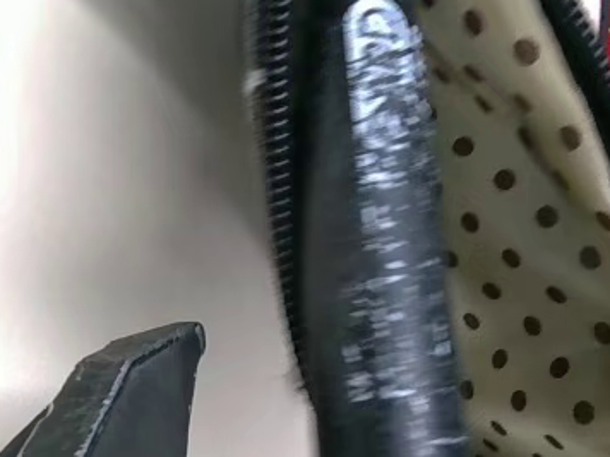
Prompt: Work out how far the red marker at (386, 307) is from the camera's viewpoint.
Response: roughly 3.5 inches

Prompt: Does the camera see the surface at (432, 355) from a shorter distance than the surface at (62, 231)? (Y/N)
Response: Y

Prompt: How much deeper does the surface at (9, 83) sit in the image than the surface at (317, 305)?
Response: roughly 1.4 inches

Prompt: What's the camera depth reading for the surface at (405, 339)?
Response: roughly 3.5 inches

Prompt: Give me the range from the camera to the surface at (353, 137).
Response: roughly 3.7 inches

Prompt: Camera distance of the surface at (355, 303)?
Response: roughly 3.5 inches

